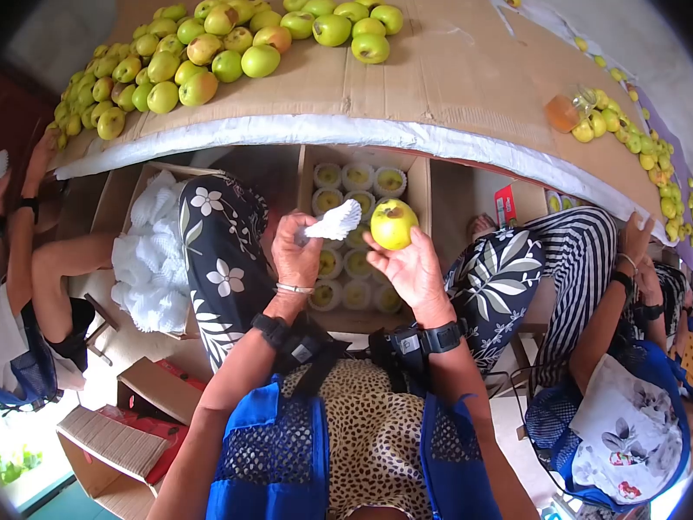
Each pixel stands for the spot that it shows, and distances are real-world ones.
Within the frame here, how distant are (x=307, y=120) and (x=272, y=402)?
37.7 cm

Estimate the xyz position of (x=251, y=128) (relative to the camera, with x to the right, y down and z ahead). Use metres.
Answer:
(-0.146, -0.205, 0.358)

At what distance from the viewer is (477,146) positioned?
1.165ft

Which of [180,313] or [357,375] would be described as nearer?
[357,375]

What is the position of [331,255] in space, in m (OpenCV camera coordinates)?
(-0.036, -0.011, 0.632)

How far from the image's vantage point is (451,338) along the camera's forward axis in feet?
1.031

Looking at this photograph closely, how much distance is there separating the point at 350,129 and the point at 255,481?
0.436 meters

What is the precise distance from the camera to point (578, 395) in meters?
0.308

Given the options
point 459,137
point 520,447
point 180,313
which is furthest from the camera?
point 520,447

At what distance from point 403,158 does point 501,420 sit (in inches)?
39.27

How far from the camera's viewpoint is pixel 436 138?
355 mm

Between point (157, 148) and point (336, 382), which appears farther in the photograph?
point (157, 148)

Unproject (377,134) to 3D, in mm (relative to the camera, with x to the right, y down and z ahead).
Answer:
(45, -184, 359)

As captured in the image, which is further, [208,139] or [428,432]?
[208,139]

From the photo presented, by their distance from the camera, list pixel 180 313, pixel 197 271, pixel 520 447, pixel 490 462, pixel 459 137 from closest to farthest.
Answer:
1. pixel 490 462
2. pixel 197 271
3. pixel 459 137
4. pixel 180 313
5. pixel 520 447

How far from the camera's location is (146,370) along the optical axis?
0.577 meters

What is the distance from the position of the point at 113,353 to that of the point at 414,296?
3.725 ft

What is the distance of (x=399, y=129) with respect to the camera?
357mm

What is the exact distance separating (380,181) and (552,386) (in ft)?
2.074

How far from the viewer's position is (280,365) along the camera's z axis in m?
0.333

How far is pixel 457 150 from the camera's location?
1.174 ft

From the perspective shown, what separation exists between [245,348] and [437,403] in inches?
9.50

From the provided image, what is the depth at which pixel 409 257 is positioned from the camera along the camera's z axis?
361mm
